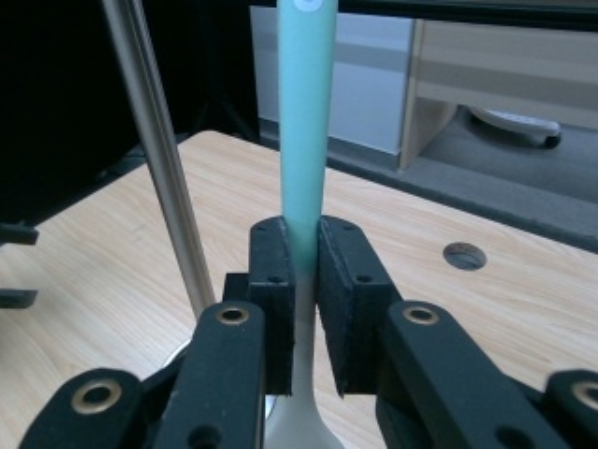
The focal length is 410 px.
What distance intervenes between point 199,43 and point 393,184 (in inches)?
37.31

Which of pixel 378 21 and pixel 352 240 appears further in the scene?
pixel 378 21

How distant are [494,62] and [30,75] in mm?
1465

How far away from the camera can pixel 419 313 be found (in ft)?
0.238

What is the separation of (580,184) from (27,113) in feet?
6.511

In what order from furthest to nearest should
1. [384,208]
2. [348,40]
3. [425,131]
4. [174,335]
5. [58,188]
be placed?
[425,131], [348,40], [58,188], [384,208], [174,335]

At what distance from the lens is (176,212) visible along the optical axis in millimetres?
247

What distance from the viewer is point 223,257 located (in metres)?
0.533

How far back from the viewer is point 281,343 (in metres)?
0.078

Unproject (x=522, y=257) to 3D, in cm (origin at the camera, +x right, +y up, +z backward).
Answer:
(26.8, -3.9, -51.0)

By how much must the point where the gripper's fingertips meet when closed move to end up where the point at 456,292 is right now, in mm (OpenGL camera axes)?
(177, -70, -359)

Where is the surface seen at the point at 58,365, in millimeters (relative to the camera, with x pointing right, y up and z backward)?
(-257, -151, -413)

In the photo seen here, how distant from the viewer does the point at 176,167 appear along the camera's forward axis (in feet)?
0.754

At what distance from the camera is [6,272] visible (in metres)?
0.526

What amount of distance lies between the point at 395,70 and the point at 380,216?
43.34 inches

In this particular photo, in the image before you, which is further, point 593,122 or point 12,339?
point 593,122

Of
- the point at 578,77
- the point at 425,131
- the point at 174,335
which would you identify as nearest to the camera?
the point at 174,335

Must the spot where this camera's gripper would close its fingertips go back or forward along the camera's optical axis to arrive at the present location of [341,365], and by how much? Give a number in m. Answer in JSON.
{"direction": "back", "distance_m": 0.030}

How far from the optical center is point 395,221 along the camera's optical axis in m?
0.573

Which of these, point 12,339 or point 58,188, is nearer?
point 12,339

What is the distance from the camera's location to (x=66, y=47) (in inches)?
49.66

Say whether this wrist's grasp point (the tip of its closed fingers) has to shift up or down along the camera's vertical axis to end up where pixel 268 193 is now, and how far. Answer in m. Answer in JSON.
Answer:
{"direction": "up", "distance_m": 0.055}

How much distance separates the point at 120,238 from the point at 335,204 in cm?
31.8

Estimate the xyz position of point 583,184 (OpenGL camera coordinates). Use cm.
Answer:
(107.7, 15.3, -162.3)

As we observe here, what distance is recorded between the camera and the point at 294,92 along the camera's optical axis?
82 mm

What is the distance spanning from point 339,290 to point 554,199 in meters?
1.743

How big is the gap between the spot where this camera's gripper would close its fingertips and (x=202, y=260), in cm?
18.3
